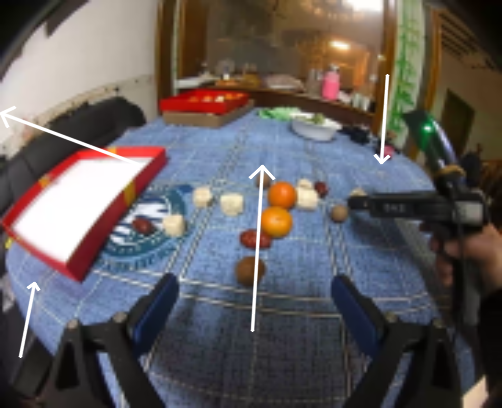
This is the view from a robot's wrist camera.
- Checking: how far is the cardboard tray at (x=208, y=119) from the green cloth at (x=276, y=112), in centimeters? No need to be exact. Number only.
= 25
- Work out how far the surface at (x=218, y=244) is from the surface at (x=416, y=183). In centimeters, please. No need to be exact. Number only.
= 49
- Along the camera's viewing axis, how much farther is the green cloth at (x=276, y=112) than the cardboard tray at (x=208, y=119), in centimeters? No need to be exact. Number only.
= 13
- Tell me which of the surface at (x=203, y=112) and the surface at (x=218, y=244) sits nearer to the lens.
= surface at (x=218, y=244)
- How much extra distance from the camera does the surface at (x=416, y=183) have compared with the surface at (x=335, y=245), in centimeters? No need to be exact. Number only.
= 15
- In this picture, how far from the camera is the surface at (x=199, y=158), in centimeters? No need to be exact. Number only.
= 33
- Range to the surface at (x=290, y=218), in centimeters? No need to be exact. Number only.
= 19
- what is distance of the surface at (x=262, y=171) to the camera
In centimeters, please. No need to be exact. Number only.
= 31
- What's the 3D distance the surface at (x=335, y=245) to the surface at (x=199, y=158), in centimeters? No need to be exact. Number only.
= 27
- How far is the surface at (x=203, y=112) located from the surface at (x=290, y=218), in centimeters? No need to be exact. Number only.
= 46
